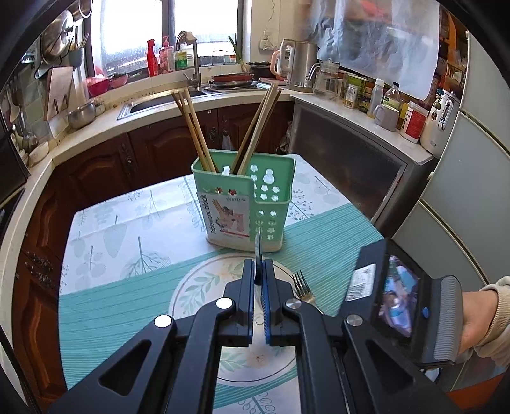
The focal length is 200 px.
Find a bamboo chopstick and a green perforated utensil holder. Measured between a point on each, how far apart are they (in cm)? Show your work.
Bamboo chopstick: at (200, 140), depth ~ 22.9 cm
Green perforated utensil holder: at (238, 206), depth ~ 23.9 cm
Difference in the image plane ~ 9.6 cm
Depth difference = 23.9 - 22.9 = 1.0 cm
Distance = sqrt(difference in the image plane**2 + depth difference**2) = sqrt(9.6**2 + 1.0**2) = 9.7 cm
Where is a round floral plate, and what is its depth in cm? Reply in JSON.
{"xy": [257, 364], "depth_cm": 18.9}
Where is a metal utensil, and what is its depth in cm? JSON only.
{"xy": [303, 291], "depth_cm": 25.9}
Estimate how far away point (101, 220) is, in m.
0.332
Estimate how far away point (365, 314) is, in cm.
13.0
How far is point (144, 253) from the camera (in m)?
0.290
